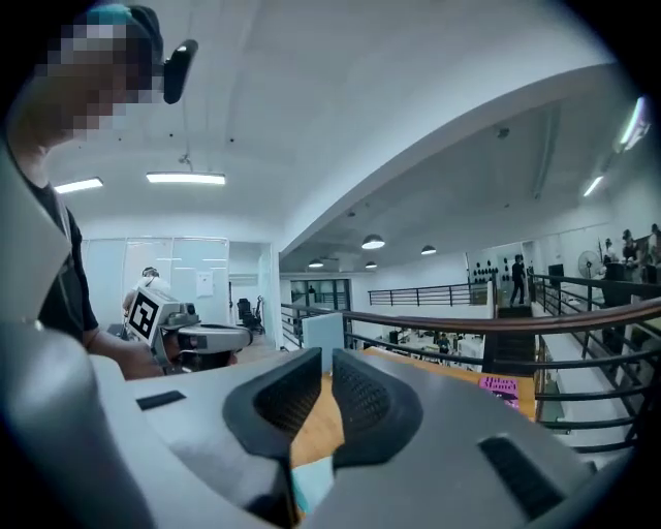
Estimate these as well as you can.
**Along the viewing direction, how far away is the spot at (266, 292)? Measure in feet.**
It's 11.6 feet away.

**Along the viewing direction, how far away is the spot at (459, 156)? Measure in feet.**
It's 6.8 feet away.

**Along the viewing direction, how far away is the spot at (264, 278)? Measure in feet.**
It's 12.2 feet away.

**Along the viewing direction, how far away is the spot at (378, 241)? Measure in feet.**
It's 10.6 feet away.

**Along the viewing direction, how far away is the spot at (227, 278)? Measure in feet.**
It's 8.9 feet away.

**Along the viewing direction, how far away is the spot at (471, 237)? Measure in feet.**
It's 13.9 feet away.

